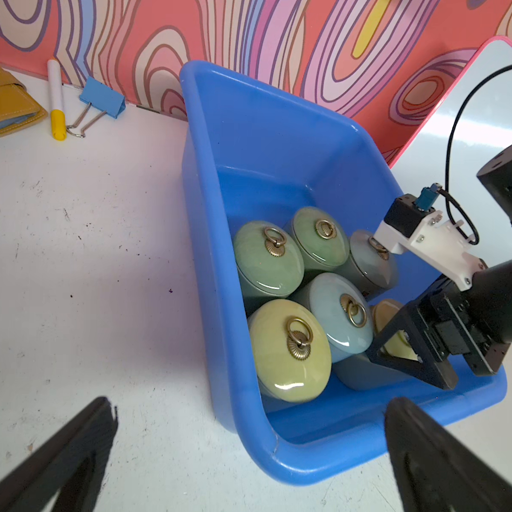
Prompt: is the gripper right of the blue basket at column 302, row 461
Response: no

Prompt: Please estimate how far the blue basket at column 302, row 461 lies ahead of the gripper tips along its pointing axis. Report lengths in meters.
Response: It's 0.031 meters.

